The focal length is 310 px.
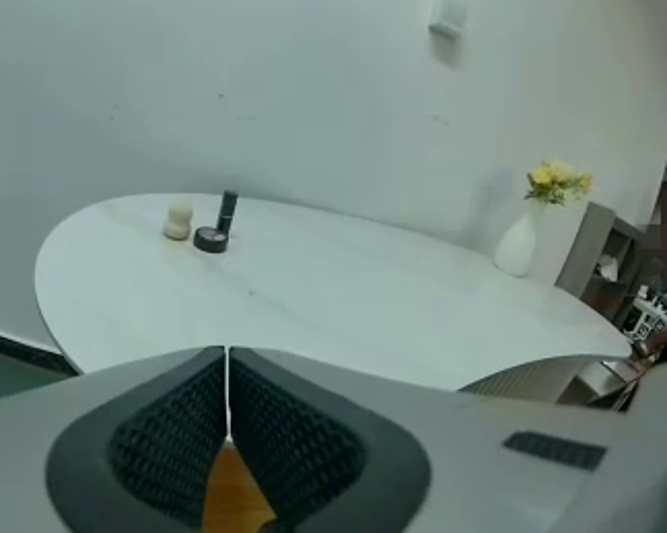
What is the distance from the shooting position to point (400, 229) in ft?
3.143

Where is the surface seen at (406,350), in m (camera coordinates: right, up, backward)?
(0.087, -0.100, -0.389)

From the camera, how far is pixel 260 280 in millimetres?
417

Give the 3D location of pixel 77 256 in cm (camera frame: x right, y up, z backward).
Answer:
(-29.6, -0.1, -28.8)

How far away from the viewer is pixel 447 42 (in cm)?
78.2

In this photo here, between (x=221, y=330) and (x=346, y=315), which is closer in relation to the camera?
(x=221, y=330)

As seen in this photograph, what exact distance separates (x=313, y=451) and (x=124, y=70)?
2.618 ft

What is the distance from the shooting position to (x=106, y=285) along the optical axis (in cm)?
27.5

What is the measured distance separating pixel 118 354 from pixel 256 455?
0.623ft

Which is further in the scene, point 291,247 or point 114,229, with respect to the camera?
point 291,247

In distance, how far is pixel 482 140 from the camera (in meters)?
0.964

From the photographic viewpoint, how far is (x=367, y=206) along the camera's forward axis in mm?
893

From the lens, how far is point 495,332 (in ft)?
1.702

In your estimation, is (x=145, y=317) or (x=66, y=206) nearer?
(x=145, y=317)

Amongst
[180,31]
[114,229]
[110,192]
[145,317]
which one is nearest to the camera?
[145,317]

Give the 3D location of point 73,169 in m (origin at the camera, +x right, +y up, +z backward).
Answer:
(-0.628, 0.218, -0.558)

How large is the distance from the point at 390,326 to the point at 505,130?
2.991 feet

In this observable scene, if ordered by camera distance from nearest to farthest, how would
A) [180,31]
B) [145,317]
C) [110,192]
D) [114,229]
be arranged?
1. [145,317]
2. [114,229]
3. [180,31]
4. [110,192]

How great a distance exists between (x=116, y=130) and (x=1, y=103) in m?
0.342

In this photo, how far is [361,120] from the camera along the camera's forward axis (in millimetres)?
781

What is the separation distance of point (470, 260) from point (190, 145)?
0.805 meters

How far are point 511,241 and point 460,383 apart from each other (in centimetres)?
67.4

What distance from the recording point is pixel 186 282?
1.131 feet
